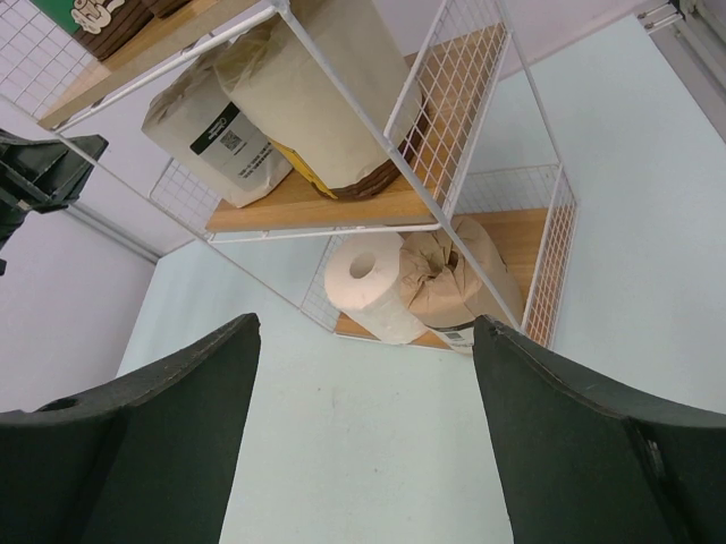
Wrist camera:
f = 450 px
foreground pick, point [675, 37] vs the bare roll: The bare roll
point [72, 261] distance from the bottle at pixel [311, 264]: No bottle visible
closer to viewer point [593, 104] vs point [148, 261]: Point [593, 104]
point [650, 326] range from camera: 41.1 cm
